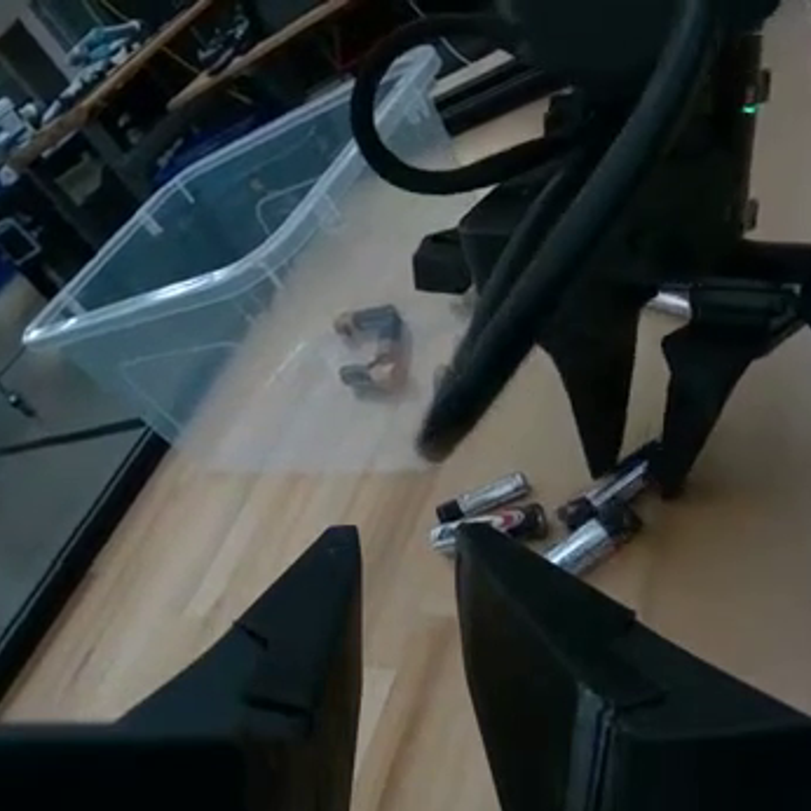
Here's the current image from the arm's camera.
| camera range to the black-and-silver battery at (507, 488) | 340 millimeters |
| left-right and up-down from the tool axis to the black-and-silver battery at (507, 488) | 69 millimeters to the right, 86 millimeters down |
